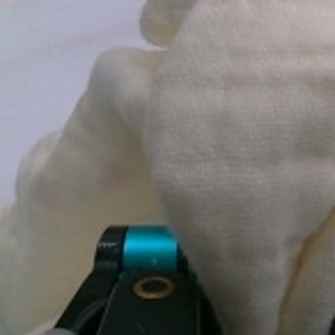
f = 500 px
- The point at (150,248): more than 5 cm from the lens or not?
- Yes.
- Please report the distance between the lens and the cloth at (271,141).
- 6.8 cm.
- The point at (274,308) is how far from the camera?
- 7.7 cm.
